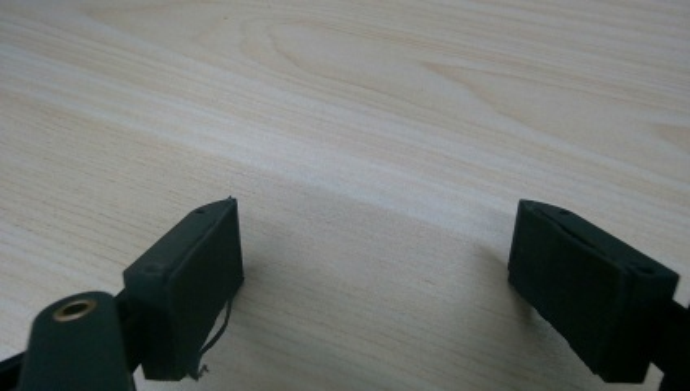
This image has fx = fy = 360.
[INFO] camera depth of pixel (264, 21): 6.3 inches
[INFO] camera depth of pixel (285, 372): 3.6 inches
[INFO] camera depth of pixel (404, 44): 6.0 inches
